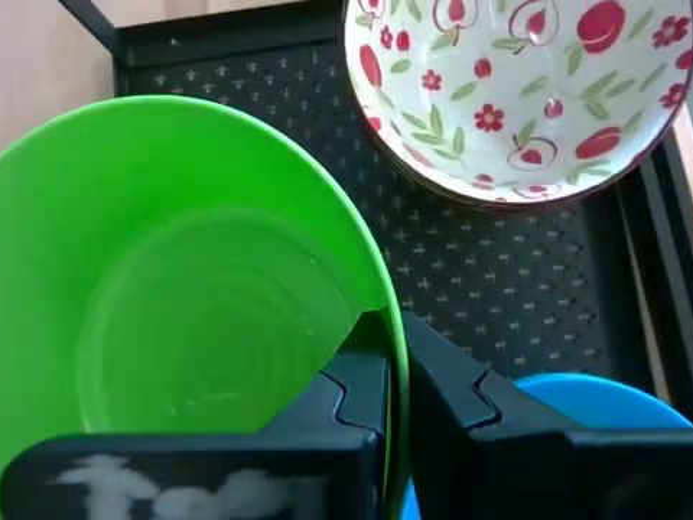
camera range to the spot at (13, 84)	24.9 centimeters
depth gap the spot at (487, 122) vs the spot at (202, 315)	6.2 centimeters
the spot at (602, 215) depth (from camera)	21.9 centimeters
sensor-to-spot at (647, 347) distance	20.9 centimeters
